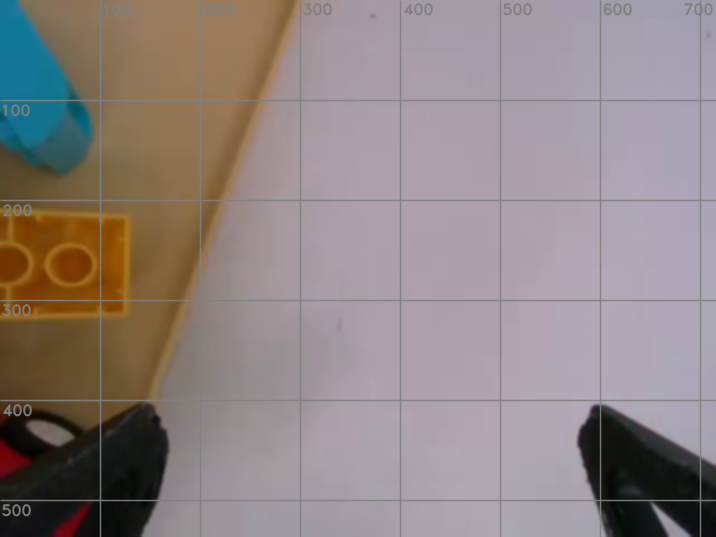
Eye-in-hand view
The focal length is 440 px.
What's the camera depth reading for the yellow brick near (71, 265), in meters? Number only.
0.132

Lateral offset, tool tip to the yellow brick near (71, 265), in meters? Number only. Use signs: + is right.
-0.091

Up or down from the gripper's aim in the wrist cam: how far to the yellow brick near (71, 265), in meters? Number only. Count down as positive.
-0.016

